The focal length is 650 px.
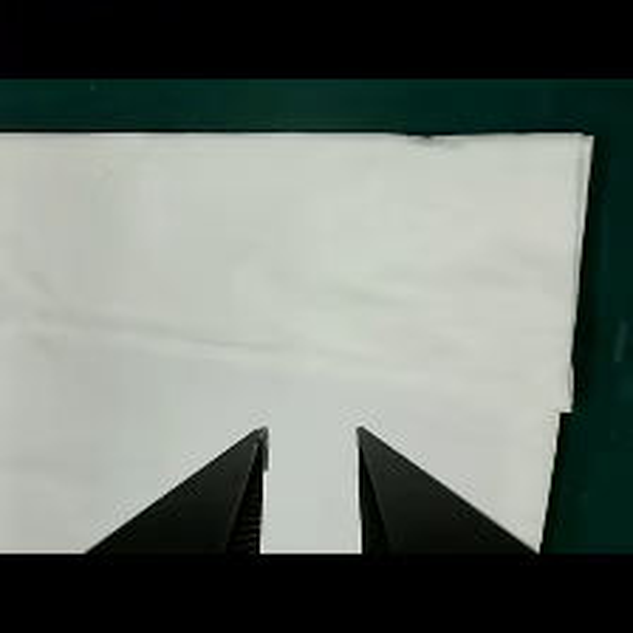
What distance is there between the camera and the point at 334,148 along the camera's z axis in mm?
322

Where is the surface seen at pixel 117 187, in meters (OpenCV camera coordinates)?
(-0.090, -0.094, 0.370)

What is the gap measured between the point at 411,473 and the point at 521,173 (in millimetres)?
205

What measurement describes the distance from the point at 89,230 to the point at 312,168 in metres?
0.140

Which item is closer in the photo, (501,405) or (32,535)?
(501,405)

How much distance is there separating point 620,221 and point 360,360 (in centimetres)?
13.3

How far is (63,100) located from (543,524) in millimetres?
346

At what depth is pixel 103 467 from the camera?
1.322ft

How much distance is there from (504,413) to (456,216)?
98mm

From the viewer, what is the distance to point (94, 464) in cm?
40.5

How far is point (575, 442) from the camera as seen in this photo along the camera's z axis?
304 mm

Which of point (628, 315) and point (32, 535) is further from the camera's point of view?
point (32, 535)

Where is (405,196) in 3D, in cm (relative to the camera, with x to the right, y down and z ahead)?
(6.3, -7.5, 31.3)

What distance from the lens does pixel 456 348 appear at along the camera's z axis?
1.033 feet

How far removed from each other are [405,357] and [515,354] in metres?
0.052

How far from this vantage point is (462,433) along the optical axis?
1.052 ft

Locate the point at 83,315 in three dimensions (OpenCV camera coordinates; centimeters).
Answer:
(-11.6, -2.2, 39.1)

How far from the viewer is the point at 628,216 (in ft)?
0.928

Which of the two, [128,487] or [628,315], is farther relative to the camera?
[128,487]

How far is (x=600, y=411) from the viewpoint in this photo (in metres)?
0.298

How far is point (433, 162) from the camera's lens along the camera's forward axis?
1.006ft
